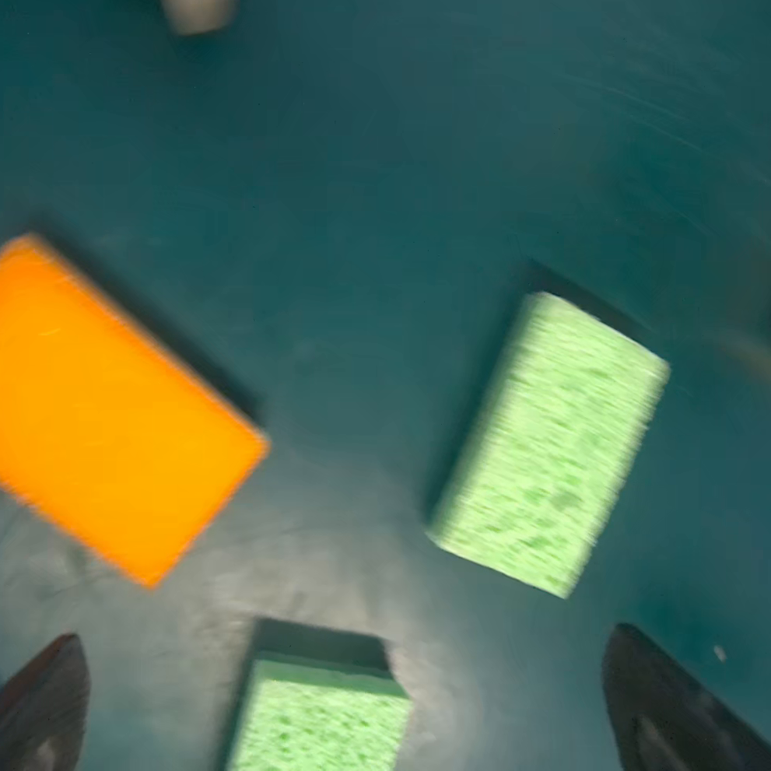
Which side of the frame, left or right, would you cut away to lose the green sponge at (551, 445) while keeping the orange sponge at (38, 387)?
right
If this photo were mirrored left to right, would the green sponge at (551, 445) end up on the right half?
no
